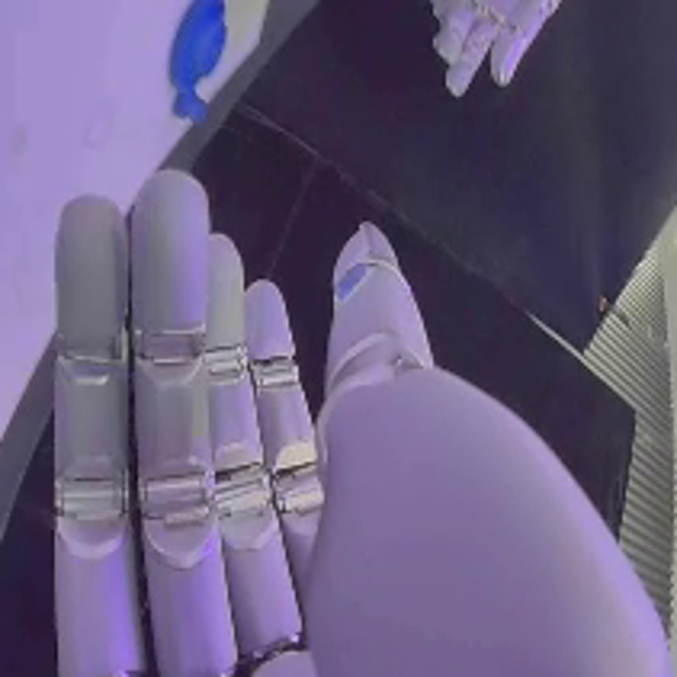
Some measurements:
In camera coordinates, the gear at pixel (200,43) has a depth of 26.7 centimetres.
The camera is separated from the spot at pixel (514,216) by 109.4 centimetres.
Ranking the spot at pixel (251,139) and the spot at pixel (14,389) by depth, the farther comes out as the spot at pixel (251,139).
